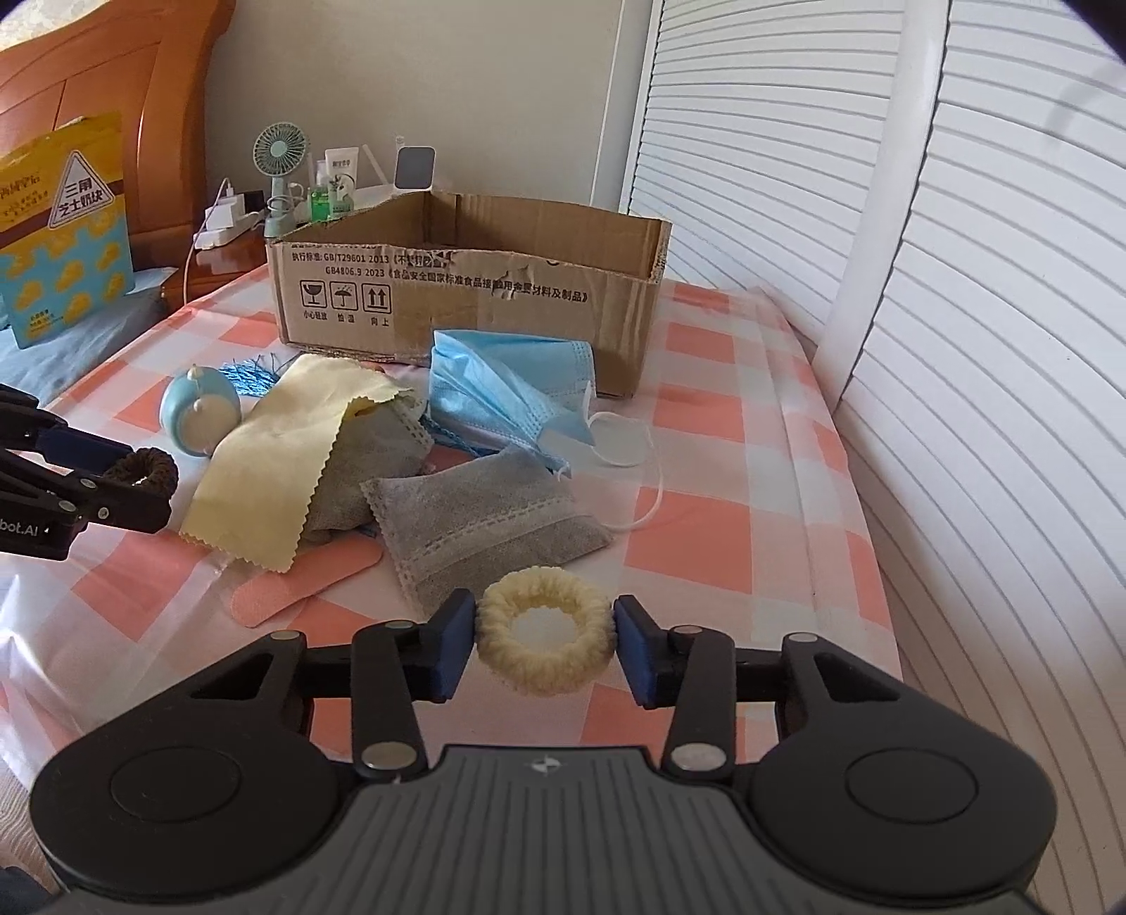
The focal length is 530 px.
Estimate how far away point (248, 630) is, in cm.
16.4
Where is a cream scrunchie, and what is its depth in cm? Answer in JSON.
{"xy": [557, 671], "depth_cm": 12.9}
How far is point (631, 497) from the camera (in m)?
0.24
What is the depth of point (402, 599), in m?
0.19
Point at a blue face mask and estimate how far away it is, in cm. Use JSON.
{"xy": [498, 388], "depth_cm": 21.2}
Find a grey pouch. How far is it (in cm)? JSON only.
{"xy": [475, 522], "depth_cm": 19.6}
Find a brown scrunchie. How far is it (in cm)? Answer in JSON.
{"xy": [146, 468], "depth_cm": 18.9}
